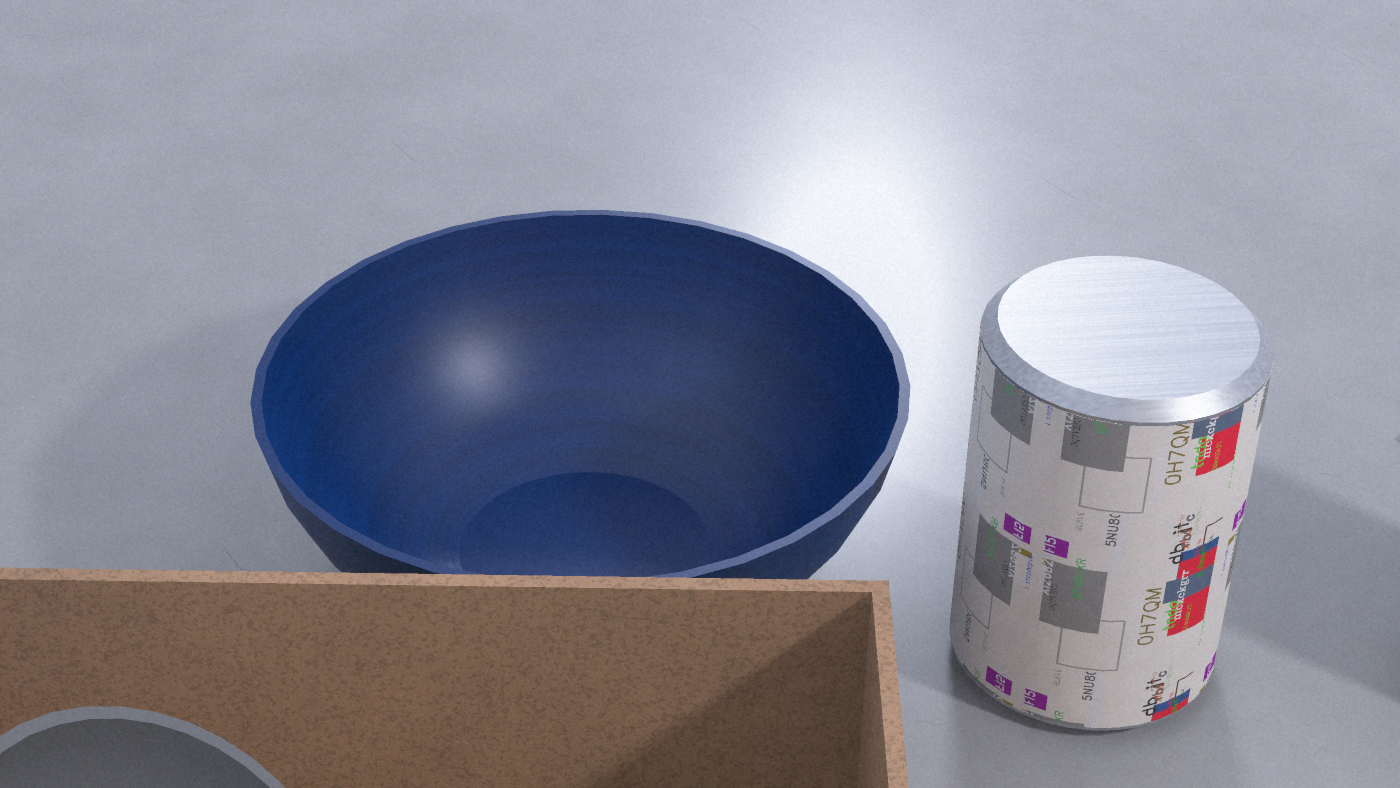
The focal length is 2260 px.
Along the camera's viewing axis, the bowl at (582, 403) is 27.8 inches out.
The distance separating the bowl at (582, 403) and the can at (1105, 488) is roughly 8.0 inches.
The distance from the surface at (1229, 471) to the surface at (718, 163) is 13.3 inches.
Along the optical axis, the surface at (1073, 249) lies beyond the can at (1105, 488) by 10.0 inches.
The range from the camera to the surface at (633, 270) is 27.7 inches.
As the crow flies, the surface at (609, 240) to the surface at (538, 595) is 7.4 inches.
